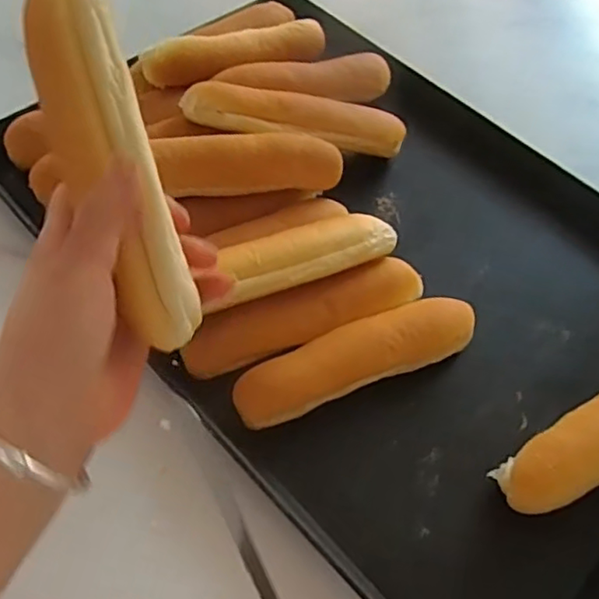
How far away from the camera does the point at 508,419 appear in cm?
45.4

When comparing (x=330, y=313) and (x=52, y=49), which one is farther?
(x=330, y=313)

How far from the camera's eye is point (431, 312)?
0.453m

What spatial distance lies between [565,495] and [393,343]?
0.481 feet

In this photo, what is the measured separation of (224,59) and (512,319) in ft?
1.128

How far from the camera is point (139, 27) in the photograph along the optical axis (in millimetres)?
690

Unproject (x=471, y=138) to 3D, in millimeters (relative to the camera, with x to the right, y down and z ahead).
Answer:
(165, -155, 591)

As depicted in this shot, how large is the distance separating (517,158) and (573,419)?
10.72 inches

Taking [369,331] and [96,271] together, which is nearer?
[96,271]

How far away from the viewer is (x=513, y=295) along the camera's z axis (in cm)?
50.5

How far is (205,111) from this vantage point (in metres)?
0.521

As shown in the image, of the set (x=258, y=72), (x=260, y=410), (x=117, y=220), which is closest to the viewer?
(x=117, y=220)

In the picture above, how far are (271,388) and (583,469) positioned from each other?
20.9 cm

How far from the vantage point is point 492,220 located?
543mm

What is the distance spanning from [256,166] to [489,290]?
216 millimetres

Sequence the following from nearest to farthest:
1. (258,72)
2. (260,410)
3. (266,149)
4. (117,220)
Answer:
(117,220)
(260,410)
(266,149)
(258,72)

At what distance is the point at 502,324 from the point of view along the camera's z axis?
1.610 ft

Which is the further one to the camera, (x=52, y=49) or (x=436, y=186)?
(x=436, y=186)

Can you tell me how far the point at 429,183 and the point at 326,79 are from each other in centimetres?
13.8

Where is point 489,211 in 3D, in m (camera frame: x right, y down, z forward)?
(0.169, -0.078, 0.548)

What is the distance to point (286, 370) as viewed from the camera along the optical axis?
41.9 cm

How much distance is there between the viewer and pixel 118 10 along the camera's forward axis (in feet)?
2.236

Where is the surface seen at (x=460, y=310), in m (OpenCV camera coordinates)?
(0.120, 0.008, 0.460)
